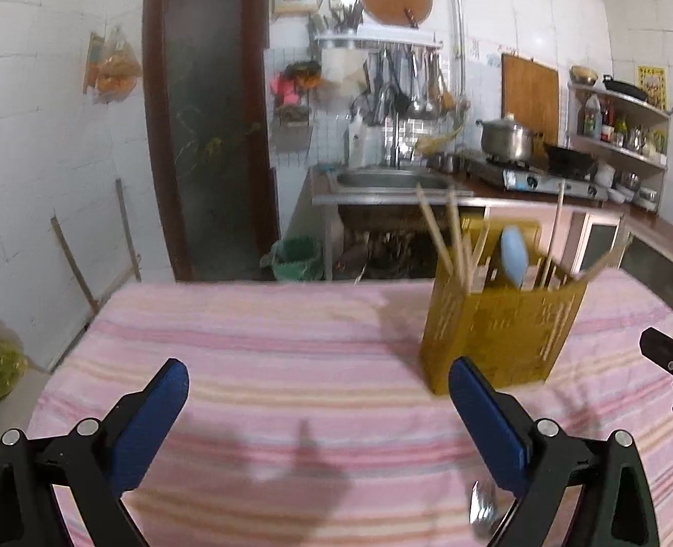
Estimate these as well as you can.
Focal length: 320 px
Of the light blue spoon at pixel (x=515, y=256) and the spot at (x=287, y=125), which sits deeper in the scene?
The spot at (x=287, y=125)

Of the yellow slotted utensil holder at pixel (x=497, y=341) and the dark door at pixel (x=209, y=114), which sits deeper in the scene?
The dark door

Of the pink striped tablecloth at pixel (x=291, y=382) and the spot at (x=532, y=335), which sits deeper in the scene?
The pink striped tablecloth at pixel (x=291, y=382)

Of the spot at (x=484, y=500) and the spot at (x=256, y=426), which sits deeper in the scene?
The spot at (x=256, y=426)

